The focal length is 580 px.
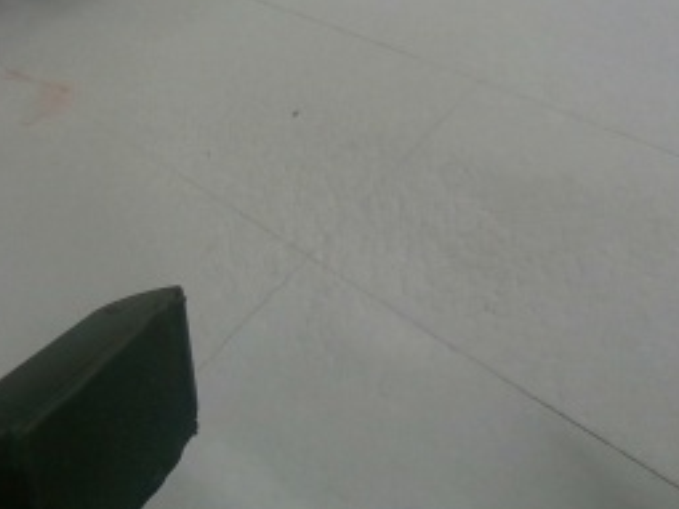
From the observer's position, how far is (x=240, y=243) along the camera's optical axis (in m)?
0.194

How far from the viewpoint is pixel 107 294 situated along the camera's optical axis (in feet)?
0.639

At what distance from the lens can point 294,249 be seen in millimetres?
187

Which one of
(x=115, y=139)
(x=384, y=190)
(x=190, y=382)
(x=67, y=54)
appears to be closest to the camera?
(x=190, y=382)

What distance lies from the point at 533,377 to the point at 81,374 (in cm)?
11.0

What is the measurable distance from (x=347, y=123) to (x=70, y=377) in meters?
0.162

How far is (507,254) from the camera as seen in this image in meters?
0.166

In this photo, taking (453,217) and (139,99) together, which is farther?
(139,99)

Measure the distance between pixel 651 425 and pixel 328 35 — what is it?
19.5cm

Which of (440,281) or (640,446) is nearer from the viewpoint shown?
(640,446)

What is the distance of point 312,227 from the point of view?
0.190 m

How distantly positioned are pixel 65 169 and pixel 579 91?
0.633ft

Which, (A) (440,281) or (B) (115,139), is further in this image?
(B) (115,139)

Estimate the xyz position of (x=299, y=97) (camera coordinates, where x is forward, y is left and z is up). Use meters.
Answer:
(0.229, 0.014, 0.060)

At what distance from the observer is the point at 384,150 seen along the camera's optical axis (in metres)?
0.202

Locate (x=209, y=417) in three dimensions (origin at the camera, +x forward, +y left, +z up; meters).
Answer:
(0.161, 0.034, -0.044)

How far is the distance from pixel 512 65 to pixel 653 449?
0.145 meters

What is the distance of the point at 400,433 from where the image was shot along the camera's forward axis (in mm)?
145

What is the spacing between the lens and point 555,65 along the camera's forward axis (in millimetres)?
207

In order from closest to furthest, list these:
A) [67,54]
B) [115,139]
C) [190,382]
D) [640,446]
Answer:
[190,382], [640,446], [115,139], [67,54]

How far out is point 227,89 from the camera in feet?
0.795

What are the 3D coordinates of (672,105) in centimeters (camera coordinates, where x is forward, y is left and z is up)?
(18.3, -11.3, 5.1)
